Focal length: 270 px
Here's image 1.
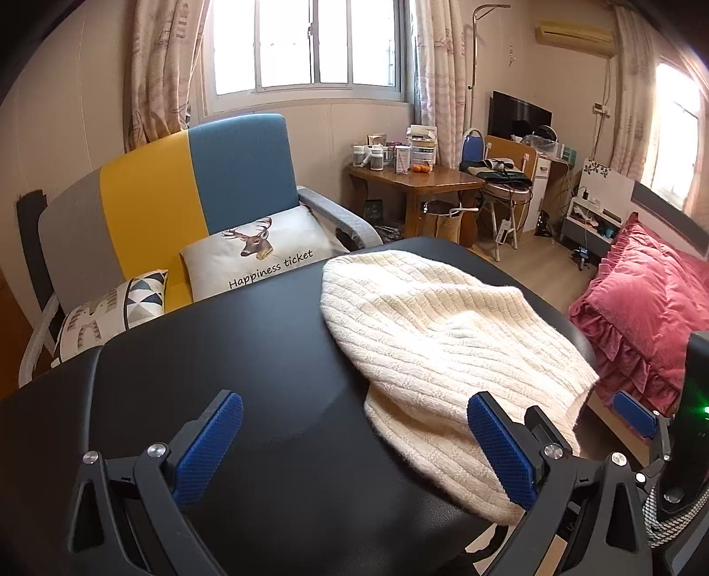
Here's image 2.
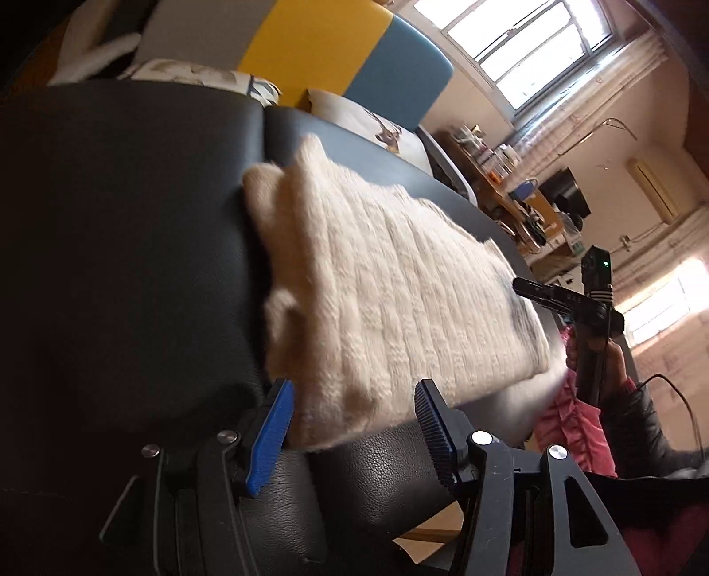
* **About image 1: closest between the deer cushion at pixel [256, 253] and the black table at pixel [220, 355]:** The black table
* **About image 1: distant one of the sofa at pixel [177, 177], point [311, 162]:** Point [311, 162]
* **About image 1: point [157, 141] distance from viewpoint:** 66 centimetres
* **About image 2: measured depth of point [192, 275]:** 16 centimetres
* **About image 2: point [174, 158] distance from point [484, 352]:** 35 centimetres
